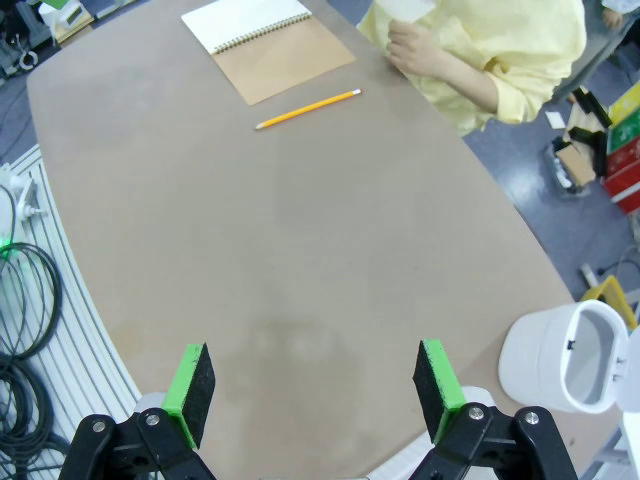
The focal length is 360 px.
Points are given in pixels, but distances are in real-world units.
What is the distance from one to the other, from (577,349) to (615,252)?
177.0 centimetres

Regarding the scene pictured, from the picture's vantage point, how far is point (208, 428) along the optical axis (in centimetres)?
39.2

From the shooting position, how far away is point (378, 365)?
1.426 feet

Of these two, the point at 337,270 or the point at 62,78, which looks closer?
the point at 337,270

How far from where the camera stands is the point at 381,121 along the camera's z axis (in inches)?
20.90

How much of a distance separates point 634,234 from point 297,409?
92.61 inches

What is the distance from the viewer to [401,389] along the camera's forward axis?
42.9 cm

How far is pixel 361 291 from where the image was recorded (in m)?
0.46

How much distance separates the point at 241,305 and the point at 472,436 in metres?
0.38

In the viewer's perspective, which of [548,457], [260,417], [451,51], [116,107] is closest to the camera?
[548,457]

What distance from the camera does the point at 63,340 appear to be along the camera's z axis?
1.709 ft

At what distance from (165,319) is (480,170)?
0.51m

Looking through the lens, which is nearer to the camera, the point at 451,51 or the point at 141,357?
the point at 141,357

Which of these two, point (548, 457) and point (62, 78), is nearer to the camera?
point (548, 457)

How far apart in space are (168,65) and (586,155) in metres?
2.22

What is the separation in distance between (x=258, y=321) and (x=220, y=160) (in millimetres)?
227

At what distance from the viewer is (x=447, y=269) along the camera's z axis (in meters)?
0.48

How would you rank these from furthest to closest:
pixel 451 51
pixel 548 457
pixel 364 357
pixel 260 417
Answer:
pixel 451 51 → pixel 364 357 → pixel 260 417 → pixel 548 457

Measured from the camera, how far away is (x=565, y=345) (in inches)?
12.88

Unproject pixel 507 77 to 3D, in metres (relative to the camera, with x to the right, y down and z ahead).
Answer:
(0.337, -0.309, 0.541)

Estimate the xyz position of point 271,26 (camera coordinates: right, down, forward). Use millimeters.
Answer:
(-87, -396, 559)

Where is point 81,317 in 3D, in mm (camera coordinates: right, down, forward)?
(-419, 120, 534)

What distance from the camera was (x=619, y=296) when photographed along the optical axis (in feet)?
4.19
